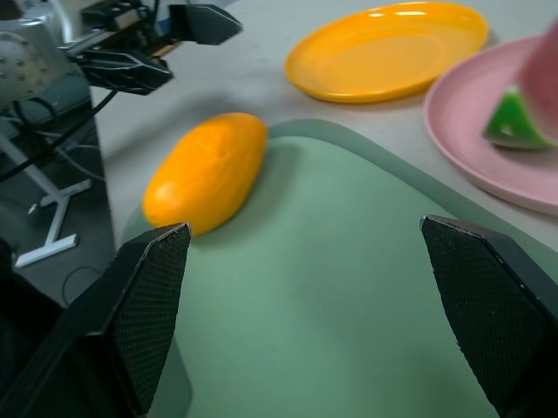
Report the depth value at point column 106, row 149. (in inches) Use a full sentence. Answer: The z-distance from the camera to point column 106, row 149 is 15.4 inches.
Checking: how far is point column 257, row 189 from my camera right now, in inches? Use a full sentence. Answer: The depth of point column 257, row 189 is 10.3 inches.
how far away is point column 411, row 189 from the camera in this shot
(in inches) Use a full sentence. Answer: Point column 411, row 189 appears at a camera distance of 8.5 inches.
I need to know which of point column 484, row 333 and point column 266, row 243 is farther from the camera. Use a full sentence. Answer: Between point column 484, row 333 and point column 266, row 243, the object deeper in the scene is point column 266, row 243.
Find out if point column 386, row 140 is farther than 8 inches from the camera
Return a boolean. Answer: true
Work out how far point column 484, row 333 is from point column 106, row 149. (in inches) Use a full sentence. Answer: Point column 484, row 333 and point column 106, row 149 are 16.1 inches apart.
